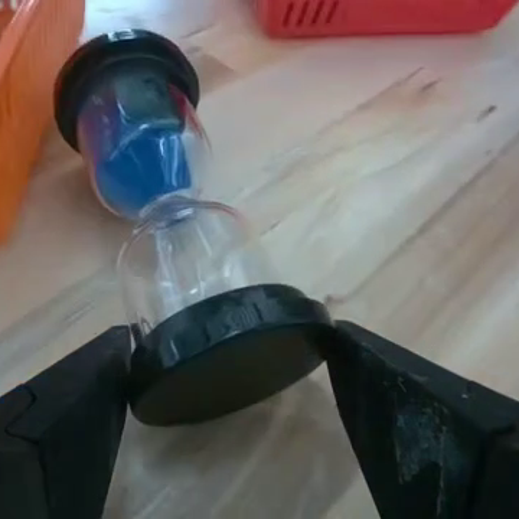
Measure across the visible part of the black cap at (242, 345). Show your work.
True span: about 4.4 cm
Edge pixels: (129, 391), (327, 312)
Span in the image = sqrt((327 - 129)^2 + (391 - 312)^2) = 213 px
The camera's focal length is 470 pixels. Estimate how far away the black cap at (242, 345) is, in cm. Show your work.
Depth = focal length * true span / span in the image = 470 * 4.4 / 213 = 9.7 cm
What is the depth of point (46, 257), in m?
0.141
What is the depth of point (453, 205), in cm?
17.0
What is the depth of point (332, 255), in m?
0.151
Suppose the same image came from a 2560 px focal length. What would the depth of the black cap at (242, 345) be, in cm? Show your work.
Depth = focal length * true span / span in the image = 2560 * 4.4 / 213 = 52.9 cm
